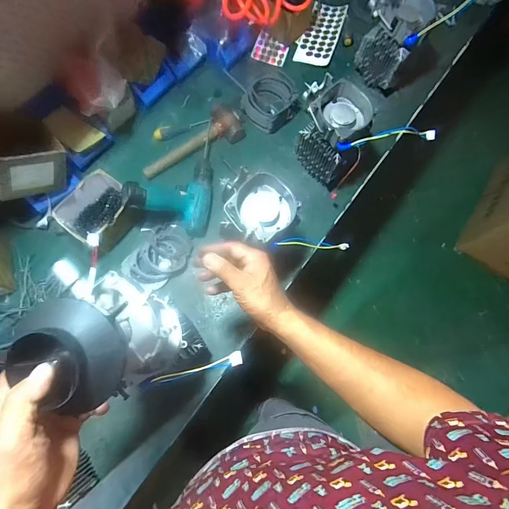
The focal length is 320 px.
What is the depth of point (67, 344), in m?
0.26
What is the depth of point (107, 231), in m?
0.69
